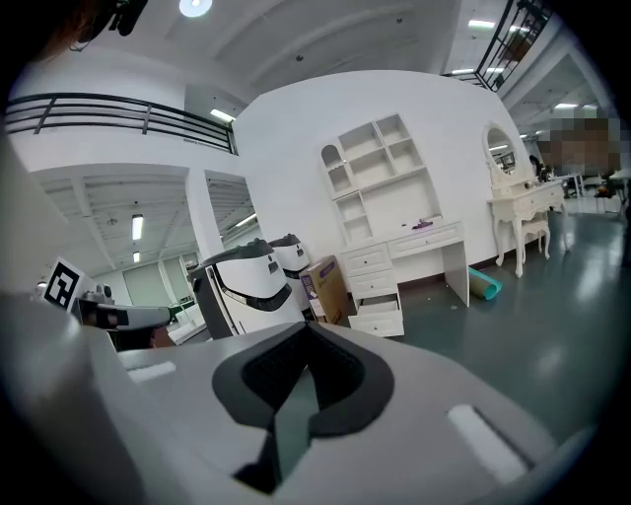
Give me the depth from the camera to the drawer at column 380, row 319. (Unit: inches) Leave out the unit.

37.5

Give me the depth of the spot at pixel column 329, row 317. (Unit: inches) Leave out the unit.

53.2

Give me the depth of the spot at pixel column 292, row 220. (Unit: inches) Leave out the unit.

80.0

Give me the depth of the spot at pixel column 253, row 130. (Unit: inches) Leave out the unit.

78.1

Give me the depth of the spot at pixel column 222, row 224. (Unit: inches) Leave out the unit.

181.9

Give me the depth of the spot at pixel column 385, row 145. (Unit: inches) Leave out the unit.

46.6

